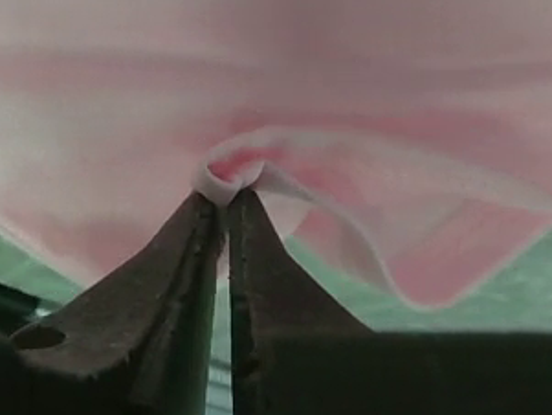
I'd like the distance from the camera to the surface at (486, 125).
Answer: About 0.195m.
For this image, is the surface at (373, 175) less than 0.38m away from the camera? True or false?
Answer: True.
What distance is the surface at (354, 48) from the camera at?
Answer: About 0.164m.
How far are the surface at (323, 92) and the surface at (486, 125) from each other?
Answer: About 0.050m.
